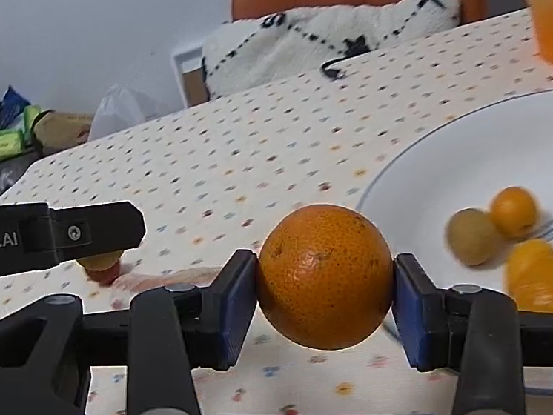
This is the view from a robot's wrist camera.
[request] After a quarter turn to the right, which edge would the orange wedge be closer to, the bottom or top? Format: JSON
[reply] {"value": "bottom"}
[request] From which side should air be blown at the orange wedge to move it away from the photo's middle, left or right? Format: JSON
[reply] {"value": "left"}
[request] To approach the green-brown fruit near <472, 236>, should a gripper at the image's centre head right or left in the picture? Format: JSON
[reply] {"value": "right"}
